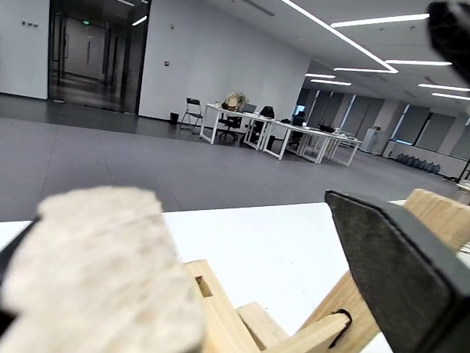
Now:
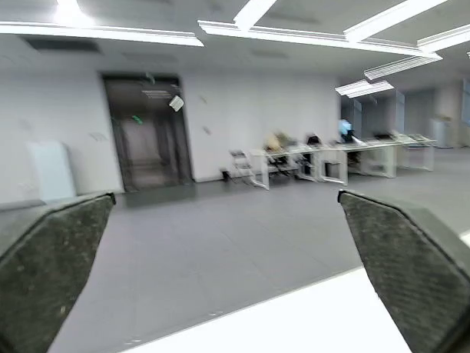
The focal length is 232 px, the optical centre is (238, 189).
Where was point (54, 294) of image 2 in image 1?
on the gripper
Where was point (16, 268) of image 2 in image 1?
out of view
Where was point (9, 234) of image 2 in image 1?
out of view
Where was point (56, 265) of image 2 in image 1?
on the gripper
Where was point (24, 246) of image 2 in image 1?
on the gripper
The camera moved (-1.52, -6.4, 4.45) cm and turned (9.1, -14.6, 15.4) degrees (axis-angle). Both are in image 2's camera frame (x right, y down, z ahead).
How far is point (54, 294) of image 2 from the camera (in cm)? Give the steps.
In image 1: it moves with the camera, so can't triangulate
Depth by eye: about 6.2 cm
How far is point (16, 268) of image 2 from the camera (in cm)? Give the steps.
In image 1: out of view, so can't triangulate
Depth by eye: about 5.0 cm
